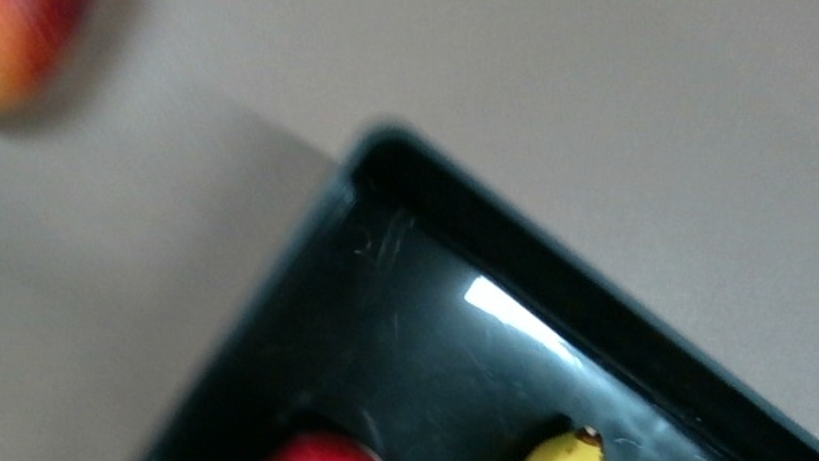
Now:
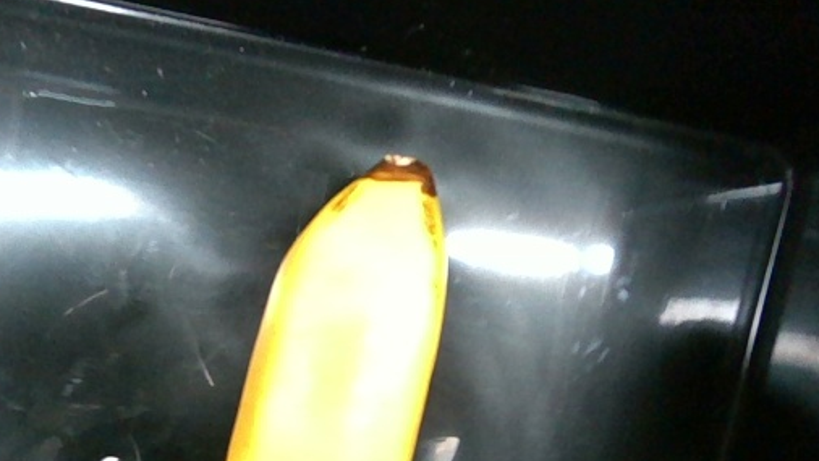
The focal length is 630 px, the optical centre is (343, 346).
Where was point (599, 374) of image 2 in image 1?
out of view
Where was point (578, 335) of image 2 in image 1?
out of view
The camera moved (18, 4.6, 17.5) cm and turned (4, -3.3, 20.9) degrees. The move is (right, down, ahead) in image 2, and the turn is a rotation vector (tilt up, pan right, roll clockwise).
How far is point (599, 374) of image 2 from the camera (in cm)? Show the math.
In image 1: out of view, so can't triangulate
Depth by eye ≈ 15.6 cm
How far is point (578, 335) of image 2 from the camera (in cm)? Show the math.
In image 1: out of view, so can't triangulate
Depth by eye ≈ 15.7 cm
